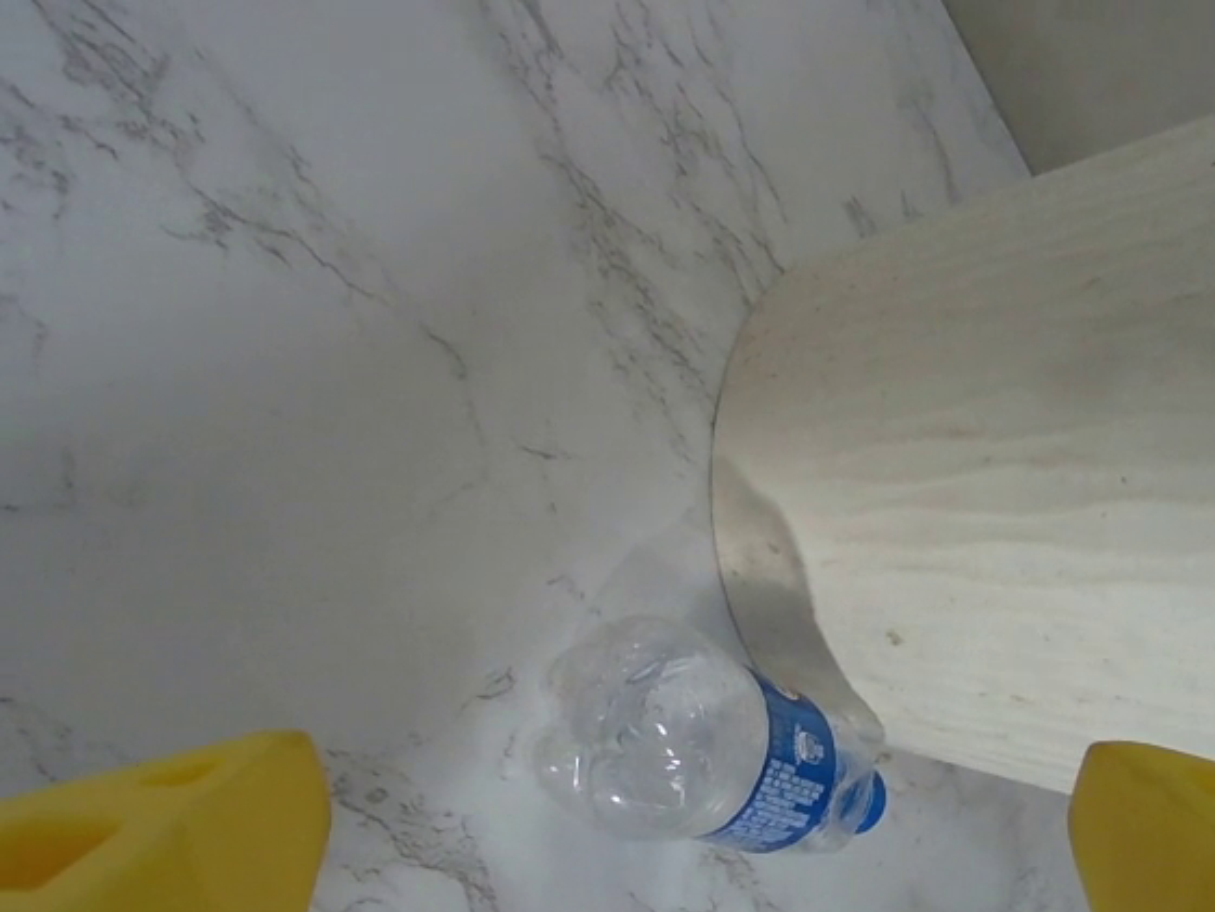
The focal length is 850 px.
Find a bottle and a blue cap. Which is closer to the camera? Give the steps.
Bottle: pixel (672, 741), depth: about 22.4 cm
Blue cap: pixel (878, 785), depth: about 33.0 cm
Depths: 22.4 < 33.0
Closer to the camera: bottle
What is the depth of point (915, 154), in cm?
43.9
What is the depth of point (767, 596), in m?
0.308
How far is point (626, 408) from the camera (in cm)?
28.9
